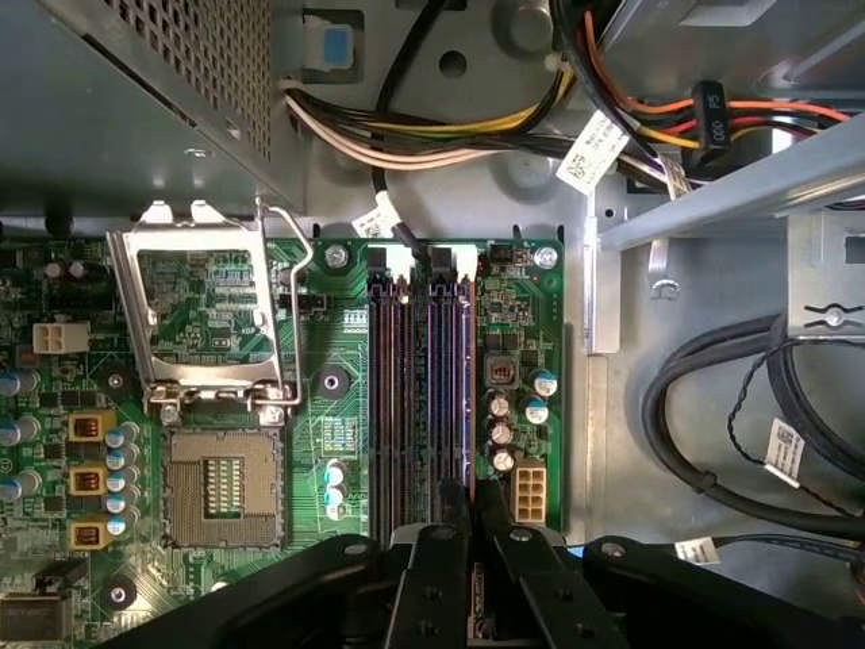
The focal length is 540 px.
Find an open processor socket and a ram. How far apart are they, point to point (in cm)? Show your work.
Open processor socket: at (223, 488), depth ≈ 18.6 cm
Ram: at (464, 367), depth ≈ 17.2 cm
Difference in the image plane ≈ 9.4 cm
Depth difference = 18.6 - 17.2 = 1.4 cm
Distance = √(difference in the image plane² + depth difference²) = √(9.4² + 1.4²) = 9.5 cm
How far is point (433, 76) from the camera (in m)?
0.194
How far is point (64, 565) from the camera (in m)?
0.186
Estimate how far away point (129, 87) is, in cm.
8.3
